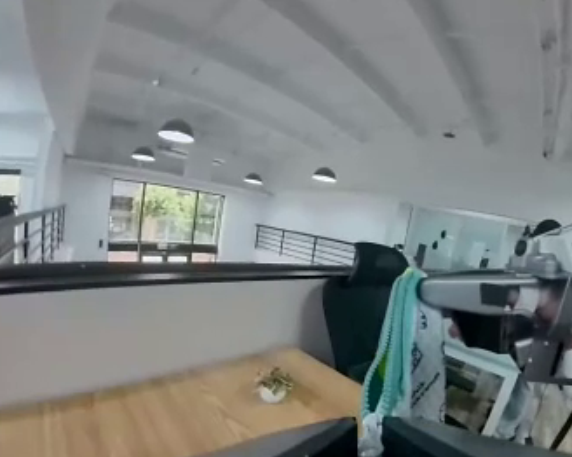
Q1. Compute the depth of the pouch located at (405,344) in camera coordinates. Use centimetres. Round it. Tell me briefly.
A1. Measured from the camera, the pouch located at (405,344) is 19 cm away.

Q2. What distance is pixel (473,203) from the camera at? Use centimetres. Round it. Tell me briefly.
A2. Seen from the camera, pixel (473,203) lies at a depth of 450 cm.

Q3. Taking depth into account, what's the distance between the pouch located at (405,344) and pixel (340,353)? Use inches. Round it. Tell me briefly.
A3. Measured in 3D, the distance from the pouch located at (405,344) to pixel (340,353) is 31 in.

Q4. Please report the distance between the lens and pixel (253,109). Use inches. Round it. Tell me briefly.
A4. Measured from the camera, pixel (253,109) is 239 in away.

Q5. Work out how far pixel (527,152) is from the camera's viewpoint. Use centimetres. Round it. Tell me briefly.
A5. The camera sees pixel (527,152) at a depth of 369 cm.

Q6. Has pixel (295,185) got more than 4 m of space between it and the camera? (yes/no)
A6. Yes

